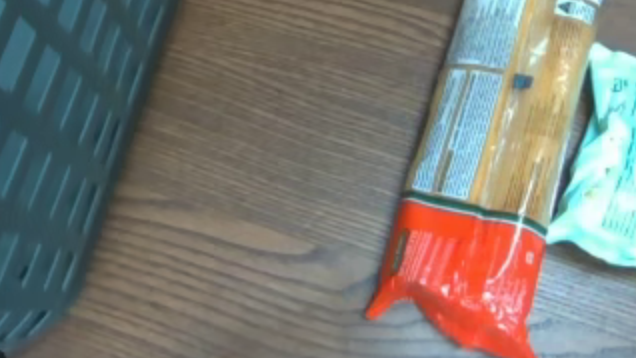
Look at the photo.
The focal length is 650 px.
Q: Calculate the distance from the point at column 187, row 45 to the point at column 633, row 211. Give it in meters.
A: About 0.278 meters.
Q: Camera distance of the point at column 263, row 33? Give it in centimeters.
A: About 40.8 centimeters.
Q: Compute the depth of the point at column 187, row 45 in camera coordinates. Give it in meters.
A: About 0.412 meters.
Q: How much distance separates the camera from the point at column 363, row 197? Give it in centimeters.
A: About 37.6 centimeters.
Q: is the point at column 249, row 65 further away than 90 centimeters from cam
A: No.
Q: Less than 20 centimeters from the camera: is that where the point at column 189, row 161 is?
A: No.
